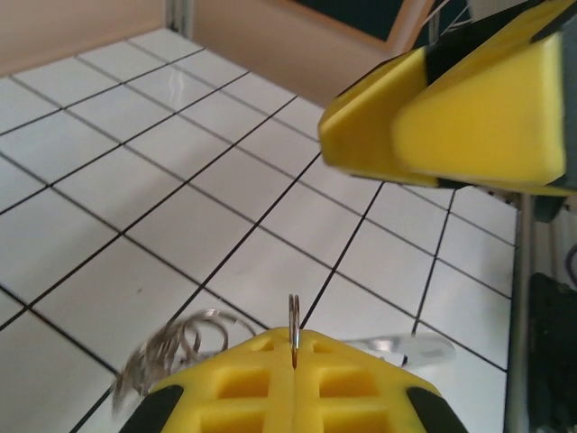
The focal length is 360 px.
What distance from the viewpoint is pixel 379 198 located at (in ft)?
1.595

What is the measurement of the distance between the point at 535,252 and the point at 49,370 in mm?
573

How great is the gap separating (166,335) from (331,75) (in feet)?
1.747

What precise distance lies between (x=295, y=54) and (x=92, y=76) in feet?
1.132

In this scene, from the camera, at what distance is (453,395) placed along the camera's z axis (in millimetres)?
325

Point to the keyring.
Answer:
(294, 317)

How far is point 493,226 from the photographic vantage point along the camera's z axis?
50.5 centimetres

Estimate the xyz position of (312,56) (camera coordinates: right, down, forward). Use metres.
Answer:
(0.047, -0.295, 0.646)

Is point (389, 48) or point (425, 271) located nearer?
point (425, 271)

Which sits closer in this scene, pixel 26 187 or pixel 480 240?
pixel 26 187

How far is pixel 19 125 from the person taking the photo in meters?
0.420

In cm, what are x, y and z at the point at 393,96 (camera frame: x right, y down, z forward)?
(4.1, -4.6, 13.6)

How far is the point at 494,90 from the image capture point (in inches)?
3.26

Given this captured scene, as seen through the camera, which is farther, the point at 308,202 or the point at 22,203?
the point at 308,202

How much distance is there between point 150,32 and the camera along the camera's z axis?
64.5cm

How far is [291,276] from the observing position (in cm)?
37.1

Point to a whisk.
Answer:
(410, 347)

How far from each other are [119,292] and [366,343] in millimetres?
233

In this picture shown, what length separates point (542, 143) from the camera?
0.083m
